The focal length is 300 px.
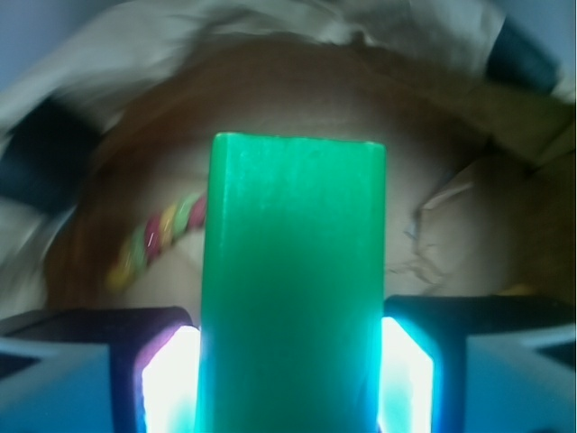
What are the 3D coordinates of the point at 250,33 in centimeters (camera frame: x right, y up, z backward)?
(-0.8, 6.6, -10.2)

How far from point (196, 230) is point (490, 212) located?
0.584 feet

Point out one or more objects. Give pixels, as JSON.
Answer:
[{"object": "green block", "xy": [293, 280]}, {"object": "brown paper bag", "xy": [297, 81]}]

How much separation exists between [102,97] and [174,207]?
0.086 m

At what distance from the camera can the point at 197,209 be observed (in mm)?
171

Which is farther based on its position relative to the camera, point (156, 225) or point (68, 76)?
point (156, 225)

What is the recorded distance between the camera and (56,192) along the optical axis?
3.54 inches

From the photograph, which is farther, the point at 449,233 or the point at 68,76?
the point at 449,233

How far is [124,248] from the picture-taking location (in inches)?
6.94

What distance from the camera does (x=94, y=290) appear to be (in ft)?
0.576

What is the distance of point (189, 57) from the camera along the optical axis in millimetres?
101

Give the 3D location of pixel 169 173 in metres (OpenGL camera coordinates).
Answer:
(-0.064, 0.029, -0.181)

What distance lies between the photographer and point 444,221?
0.178 metres

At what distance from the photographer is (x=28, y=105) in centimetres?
8.4

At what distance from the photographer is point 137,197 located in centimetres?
18.0

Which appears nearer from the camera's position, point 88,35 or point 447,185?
point 88,35

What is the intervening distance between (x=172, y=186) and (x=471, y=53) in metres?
0.158
